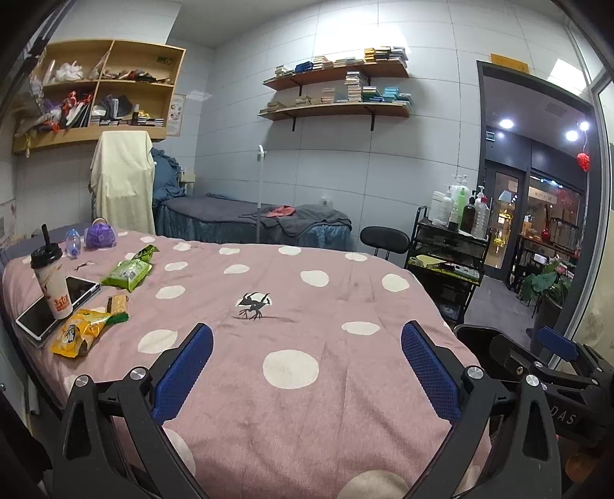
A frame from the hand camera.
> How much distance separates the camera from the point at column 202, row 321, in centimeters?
around 34.8 centimeters
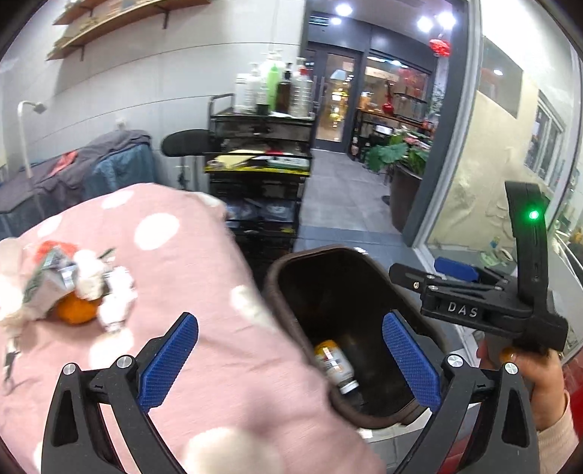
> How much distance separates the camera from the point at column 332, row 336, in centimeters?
around 53.3 centimeters
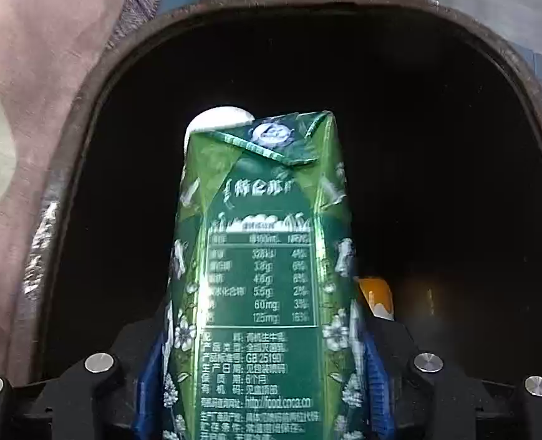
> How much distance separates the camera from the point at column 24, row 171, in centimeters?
around 13.6 centimeters
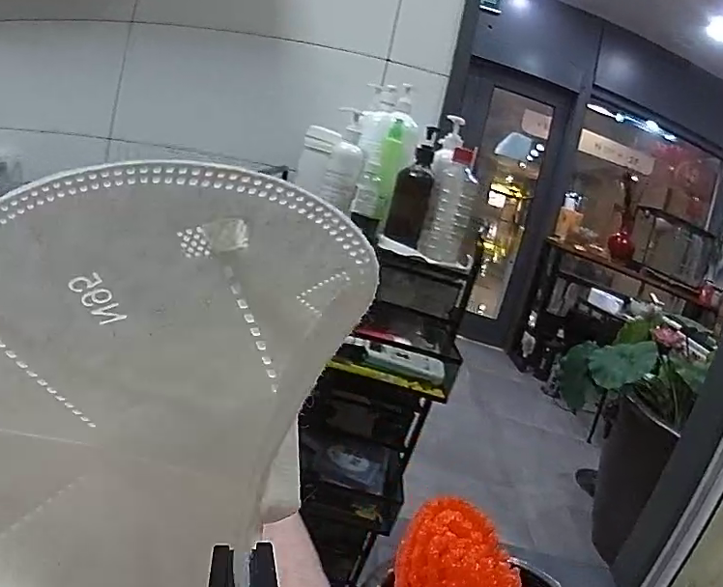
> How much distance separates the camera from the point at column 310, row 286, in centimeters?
around 11.2 centimeters
